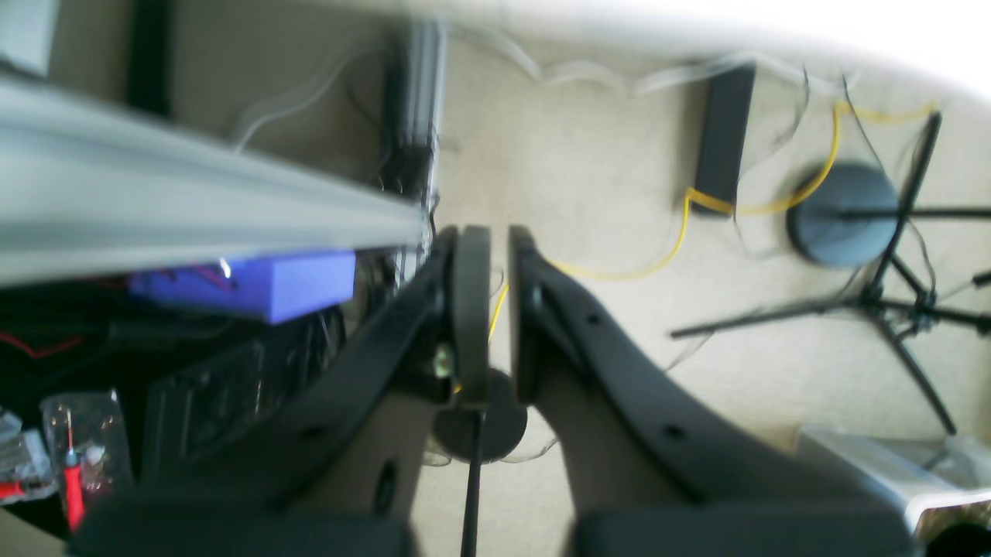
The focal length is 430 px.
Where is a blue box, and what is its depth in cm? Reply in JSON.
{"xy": [255, 285], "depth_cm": 25.6}
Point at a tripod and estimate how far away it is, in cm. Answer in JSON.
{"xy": [873, 300], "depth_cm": 92.9}
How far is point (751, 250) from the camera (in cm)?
91.0
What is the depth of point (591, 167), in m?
0.88
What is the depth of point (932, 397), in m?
0.96
